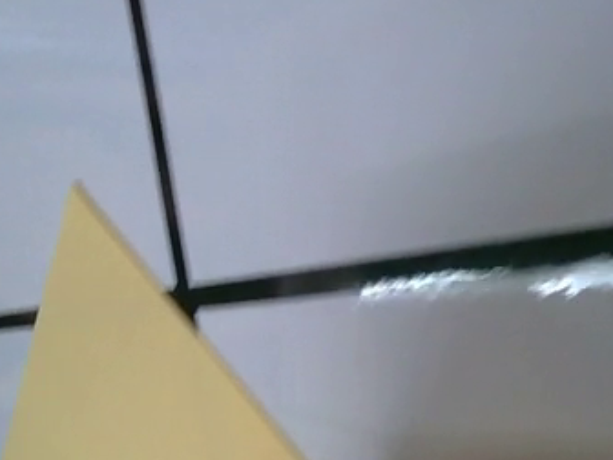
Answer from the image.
viewer distance to the spot at pixel x=174, y=397	120 mm
the spot at pixel x=588, y=407 depth	71 mm
distance from camera to the spot at pixel x=139, y=187	122 mm
viewer distance to the spot at pixel x=460, y=187	79 mm
depth to the spot at pixel x=480, y=439	80 mm
line length the spot at pixel x=480, y=439 to the spot at pixel x=174, y=397	58 mm
